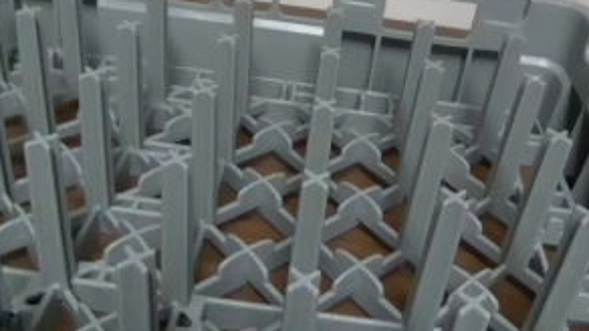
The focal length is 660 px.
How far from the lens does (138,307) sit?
214mm

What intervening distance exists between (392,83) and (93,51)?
8.21 inches

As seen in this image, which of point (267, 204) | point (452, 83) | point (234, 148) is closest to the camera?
point (267, 204)

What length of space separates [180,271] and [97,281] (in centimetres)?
4.3

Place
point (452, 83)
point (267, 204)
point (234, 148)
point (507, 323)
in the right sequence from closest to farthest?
1. point (507, 323)
2. point (267, 204)
3. point (234, 148)
4. point (452, 83)

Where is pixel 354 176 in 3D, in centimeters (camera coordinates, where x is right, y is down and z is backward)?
(3.5, 0.6, -39.0)

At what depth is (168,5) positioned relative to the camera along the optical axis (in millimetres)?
439

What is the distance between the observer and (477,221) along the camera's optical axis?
34.8 cm

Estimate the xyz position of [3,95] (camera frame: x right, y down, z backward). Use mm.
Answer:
(-177, -43, -400)

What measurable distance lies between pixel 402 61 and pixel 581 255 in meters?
0.223

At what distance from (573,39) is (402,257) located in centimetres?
19.4

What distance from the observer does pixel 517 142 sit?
350 mm

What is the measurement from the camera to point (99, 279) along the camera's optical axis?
11.77 inches

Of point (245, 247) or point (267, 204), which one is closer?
point (245, 247)

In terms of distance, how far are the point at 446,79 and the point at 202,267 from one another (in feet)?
0.737

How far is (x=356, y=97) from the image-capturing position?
0.453 metres

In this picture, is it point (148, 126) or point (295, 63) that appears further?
point (295, 63)

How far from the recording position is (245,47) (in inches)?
16.29

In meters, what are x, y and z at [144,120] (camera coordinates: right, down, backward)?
(-0.086, -0.027, -0.377)

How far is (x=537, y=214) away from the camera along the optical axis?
0.307 m

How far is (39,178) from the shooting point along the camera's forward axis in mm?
256

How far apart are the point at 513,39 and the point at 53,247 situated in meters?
0.305

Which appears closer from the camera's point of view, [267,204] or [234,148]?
[267,204]
